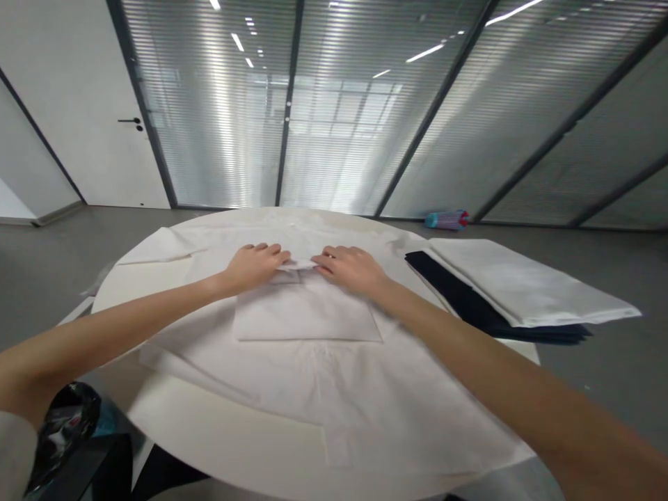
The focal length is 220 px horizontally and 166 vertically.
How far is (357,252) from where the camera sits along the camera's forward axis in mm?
386

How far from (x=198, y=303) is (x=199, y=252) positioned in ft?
0.82

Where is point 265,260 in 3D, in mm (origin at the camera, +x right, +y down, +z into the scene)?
(-108, 21, 333)

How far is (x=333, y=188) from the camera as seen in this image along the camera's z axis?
5519mm

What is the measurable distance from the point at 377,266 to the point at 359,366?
187mm

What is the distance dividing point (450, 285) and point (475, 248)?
9.9 centimetres

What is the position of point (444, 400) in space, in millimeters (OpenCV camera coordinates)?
(127, 243, 319)

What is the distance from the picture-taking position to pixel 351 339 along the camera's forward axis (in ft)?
1.14

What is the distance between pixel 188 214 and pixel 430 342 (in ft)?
7.98

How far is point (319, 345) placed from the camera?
32.9 centimetres

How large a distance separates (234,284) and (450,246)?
1.355 ft

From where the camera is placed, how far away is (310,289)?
410 mm

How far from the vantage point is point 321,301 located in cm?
38.6

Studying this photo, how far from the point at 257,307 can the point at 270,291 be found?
47 mm

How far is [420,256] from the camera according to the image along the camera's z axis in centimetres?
54.1

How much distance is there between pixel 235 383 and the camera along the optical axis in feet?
0.81

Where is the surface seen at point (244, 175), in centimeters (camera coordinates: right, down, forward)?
(-185.1, -206.3, 426.9)

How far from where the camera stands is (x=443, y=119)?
7.795 feet

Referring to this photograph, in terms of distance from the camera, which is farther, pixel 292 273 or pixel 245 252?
pixel 292 273
